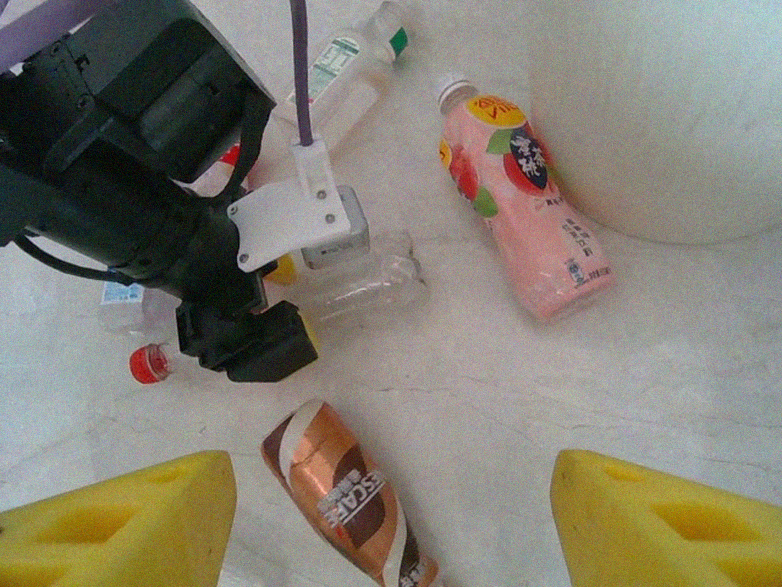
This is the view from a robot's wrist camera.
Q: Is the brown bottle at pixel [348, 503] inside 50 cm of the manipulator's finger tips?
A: yes
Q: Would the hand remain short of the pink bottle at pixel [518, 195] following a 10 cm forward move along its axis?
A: yes
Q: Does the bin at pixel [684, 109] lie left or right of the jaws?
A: right
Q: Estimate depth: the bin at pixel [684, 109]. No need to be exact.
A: roughly 21 cm
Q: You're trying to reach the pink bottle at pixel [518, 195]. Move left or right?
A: right
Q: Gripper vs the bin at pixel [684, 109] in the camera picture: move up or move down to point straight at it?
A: up
